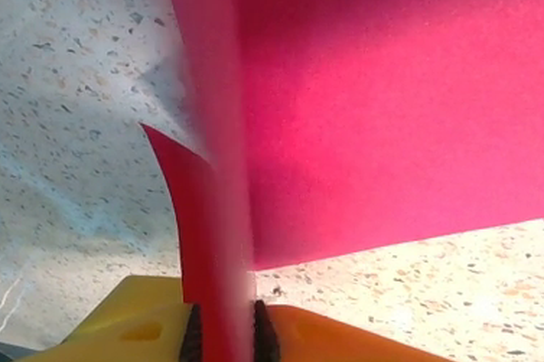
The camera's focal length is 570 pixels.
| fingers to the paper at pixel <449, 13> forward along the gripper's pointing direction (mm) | 23 |
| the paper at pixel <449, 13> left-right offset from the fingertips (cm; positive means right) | 4 |
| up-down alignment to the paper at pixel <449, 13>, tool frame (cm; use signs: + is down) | -5 |
